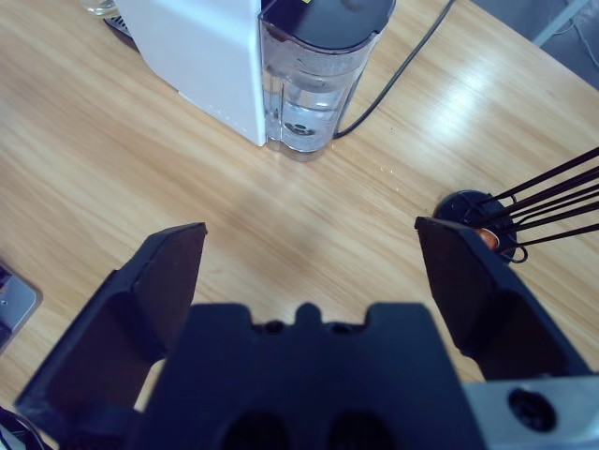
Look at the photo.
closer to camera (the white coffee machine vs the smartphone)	white coffee machine
